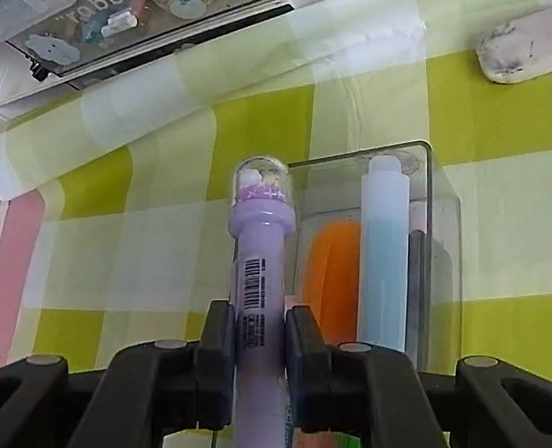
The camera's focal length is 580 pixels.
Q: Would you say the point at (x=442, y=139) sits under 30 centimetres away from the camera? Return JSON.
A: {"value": true}
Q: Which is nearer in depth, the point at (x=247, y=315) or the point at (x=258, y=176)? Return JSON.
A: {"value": "point at (x=247, y=315)"}
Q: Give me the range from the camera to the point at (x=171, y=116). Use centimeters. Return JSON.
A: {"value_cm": 27.3}
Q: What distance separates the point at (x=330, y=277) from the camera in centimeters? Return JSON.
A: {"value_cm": 17.3}
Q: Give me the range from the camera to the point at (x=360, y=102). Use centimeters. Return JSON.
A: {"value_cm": 25.4}
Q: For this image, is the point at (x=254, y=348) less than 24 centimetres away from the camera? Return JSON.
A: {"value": true}
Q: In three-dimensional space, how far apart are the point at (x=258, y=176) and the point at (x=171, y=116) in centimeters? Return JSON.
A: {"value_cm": 11.6}
